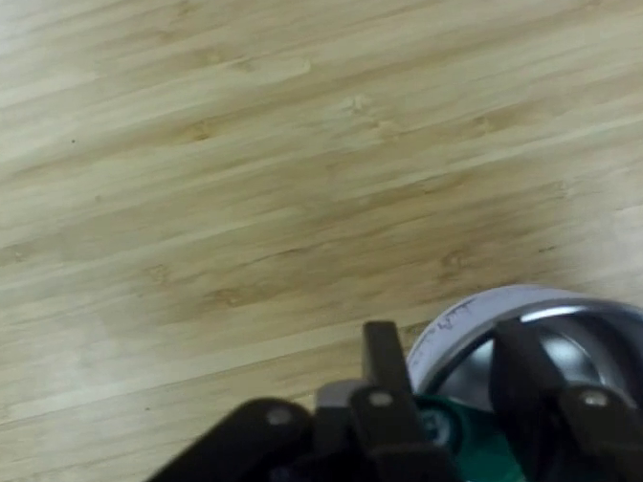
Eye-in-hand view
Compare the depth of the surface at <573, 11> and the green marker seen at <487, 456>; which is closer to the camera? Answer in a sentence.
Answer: I'd say the green marker seen at <487, 456>.
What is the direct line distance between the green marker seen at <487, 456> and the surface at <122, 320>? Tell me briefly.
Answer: Best guess: 6.2 inches.
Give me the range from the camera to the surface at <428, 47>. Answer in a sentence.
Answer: It's roughly 10.0 inches from the lens.
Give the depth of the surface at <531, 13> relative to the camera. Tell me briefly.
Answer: 9.9 inches or so.
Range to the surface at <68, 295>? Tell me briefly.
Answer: Around 10.6 inches.
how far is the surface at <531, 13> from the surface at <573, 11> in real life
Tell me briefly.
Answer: Just about 0.6 inches.
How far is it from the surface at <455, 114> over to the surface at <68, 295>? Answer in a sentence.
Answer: They're about 6.3 inches apart.
